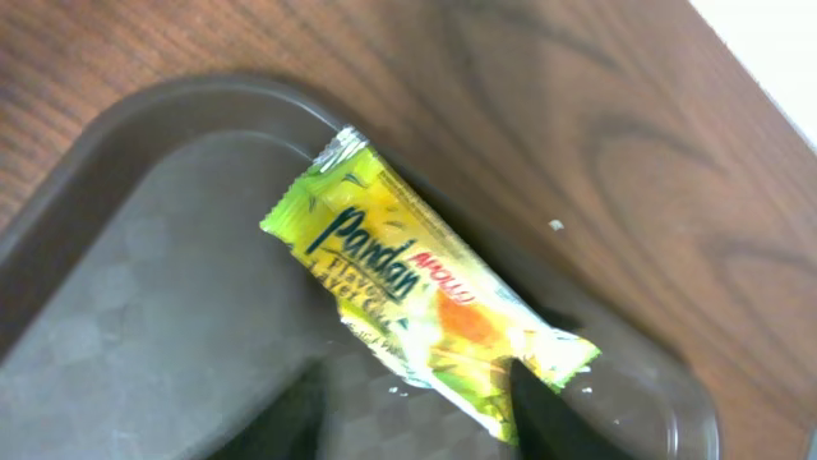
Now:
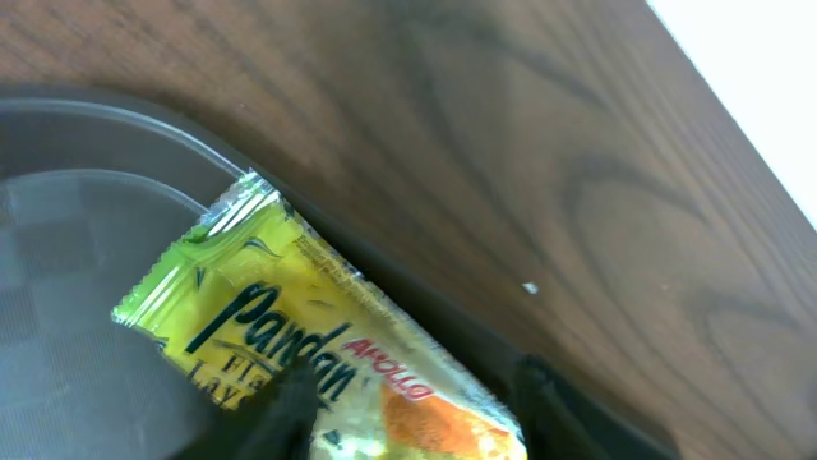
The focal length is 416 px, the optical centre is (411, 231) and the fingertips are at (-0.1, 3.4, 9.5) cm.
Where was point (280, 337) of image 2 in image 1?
[365, 248]
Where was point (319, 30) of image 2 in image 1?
[386, 22]
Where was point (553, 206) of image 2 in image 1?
[575, 157]
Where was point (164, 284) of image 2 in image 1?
[292, 206]
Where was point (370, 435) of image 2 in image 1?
[430, 325]
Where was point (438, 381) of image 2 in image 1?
[481, 290]
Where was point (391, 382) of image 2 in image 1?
[444, 288]
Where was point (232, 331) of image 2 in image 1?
[335, 241]
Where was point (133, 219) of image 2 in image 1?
[266, 165]
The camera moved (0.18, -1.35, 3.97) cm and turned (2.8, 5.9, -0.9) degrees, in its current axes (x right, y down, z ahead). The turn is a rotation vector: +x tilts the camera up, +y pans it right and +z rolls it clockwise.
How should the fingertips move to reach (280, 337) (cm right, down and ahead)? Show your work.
Match in image 1: (365, 248)
Lens distortion: small
Without the rotation = (365, 248) rotated by (-2.8, -5.9, 0.9) degrees = (320, 268)
Shift in y = 268 - 337 = -69 px
Pixels from centre = 268 - 231 = 37 px
Depth = (focal length * move down - pixels from centre * move ahead) / shift = (416 * (-1.35) - 37 * 3.97) / (-69) = (-561.6 - 146.89) / (-69) = -708.49 / (-69) = 10.3 cm
Right of the camera = (x - centre x) * depth / focal length = (280 - 411) * 10.3 / 416 = -3.2 cm
Down from the camera = (y - centre y) * depth / focal length = (337 - 231) * 10.3 / 416 = 2.6 cm
Offset = (right, down, depth) - fingertips = (-3.2, 2.6, 10.3) - (-0.1, 3.4, 9.5) = (-3.1, -0.8, 0.8) cm
Would the fingertips close on that exact spot? maybe
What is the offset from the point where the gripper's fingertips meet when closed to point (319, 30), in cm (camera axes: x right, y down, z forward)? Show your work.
Match in image 1: (386, 22)
Lens distortion: small
Without the rotation = (386, 22) rotated by (-2.8, -5.9, 0.9) degrees = (347, 44)
Shift in x = 347 - 319 = 28 px
Pixels from centre = 347 - 411 = -64 px
Depth = (focal length * move right - pixels from centre * move ahead) / shift = (416 * 0.18 - (-64) * 3.97) / 28 = (74.88 - (-254.08)) / 28 = 328.96 / 28 = 11.7 cm
Right of the camera = (x - centre x) * depth / focal length = (319 - 411) * 11.7 / 416 = -2.6 cm
Down from the camera = (y - centre y) * depth / focal length = (30 - 231) * 11.7 / 416 = -5.7 cm
Offset = (right, down, depth) - fingertips = (-2.6, -5.7, 11.7) - (-0.1, 3.4, 9.5) = (-2.5, -9.1, 2.2) cm
Would the fingertips close on that exact spot? no
